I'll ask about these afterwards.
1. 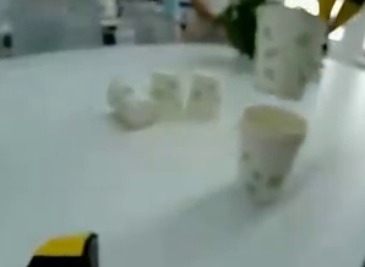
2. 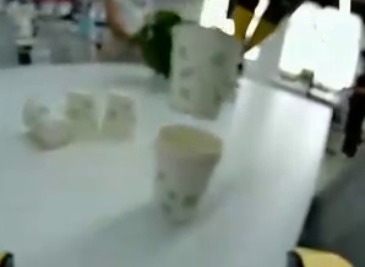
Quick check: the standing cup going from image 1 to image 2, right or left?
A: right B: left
B
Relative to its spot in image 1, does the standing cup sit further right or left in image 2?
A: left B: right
A
